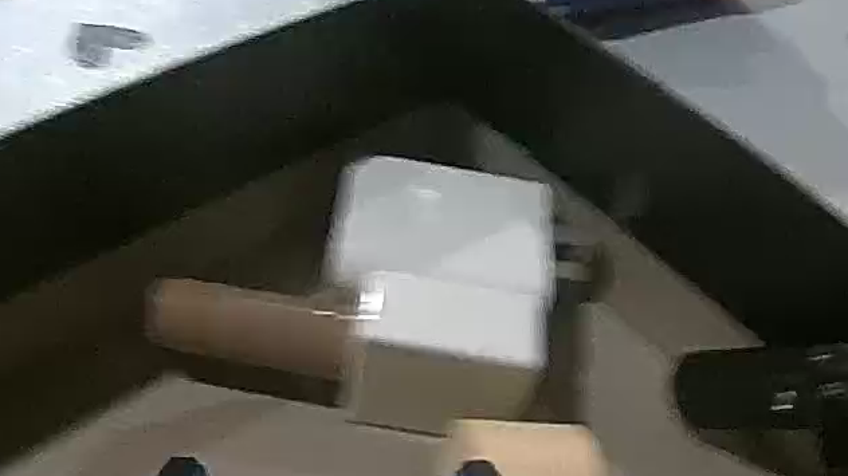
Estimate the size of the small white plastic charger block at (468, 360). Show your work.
True size ~ 4.0 cm
Endpoints: (351, 342), (540, 372)
Size in the image = sqrt((540 - 351)**2 + (372 - 342)**2) = 191 px
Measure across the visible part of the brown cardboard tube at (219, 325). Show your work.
True size ~ 4.4 cm
Endpoints: (148, 318), (349, 339)
Size in the image = sqrt((349 - 148)**2 + (339 - 318)**2) = 202 px
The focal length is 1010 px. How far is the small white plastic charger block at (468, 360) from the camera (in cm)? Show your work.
Distance from the camera = focal length * true size / size in the image = 1010 * 4.0 / 191 = 21.2 cm
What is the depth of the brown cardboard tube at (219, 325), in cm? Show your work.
Distance from the camera = focal length * true size / size in the image = 1010 * 4.4 / 202 = 22.0 cm
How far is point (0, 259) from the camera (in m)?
0.201
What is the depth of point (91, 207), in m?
0.211
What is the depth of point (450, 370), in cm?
20.8
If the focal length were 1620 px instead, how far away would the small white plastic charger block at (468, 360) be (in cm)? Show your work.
Distance from the camera = focal length * true size / size in the image = 1620 * 4.0 / 191 = 33.9 cm
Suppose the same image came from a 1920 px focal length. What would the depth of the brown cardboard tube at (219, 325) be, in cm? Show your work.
Distance from the camera = focal length * true size / size in the image = 1920 * 4.4 / 202 = 41.8 cm
